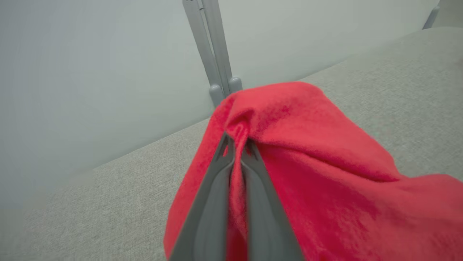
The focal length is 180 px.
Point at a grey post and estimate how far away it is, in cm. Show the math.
Pixel: (213, 54)
Edge pixels: (199, 53), (226, 45)
Apparent span = √((226 − 199)² + (53 − 45)²) = 28 px
Real span ≈ 7.5 cm
Depth = focal length × real span ÷ apparent span = 180 × 7.5 ÷ 28 = 48.2 cm
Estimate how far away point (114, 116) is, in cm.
46.8
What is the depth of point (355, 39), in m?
0.574
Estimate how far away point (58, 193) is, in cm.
23.2
